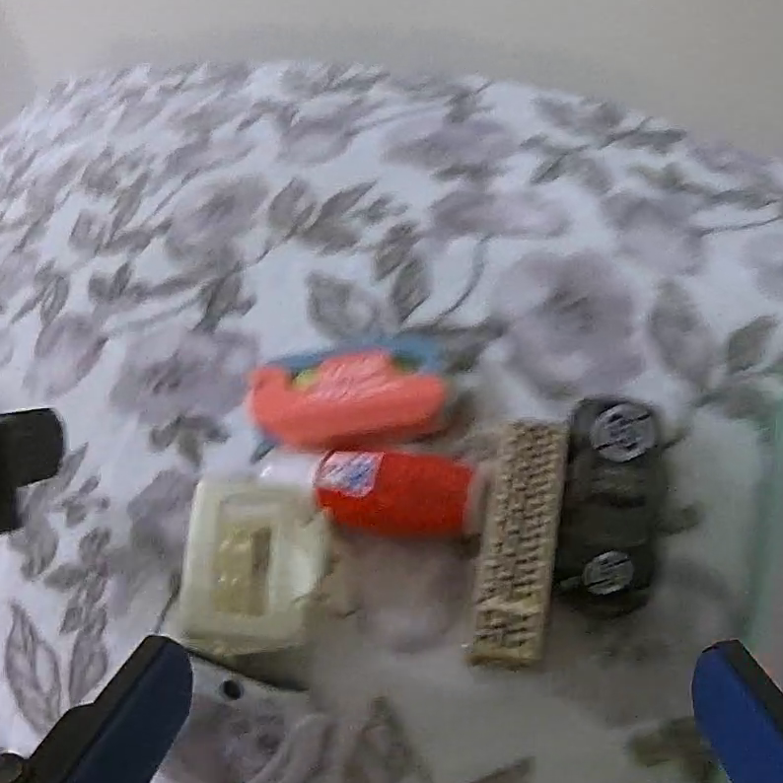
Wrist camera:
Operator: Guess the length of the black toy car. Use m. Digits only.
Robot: 0.069
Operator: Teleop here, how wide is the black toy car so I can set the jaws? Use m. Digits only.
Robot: 0.031
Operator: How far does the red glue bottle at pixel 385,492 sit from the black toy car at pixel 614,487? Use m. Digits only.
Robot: 0.071
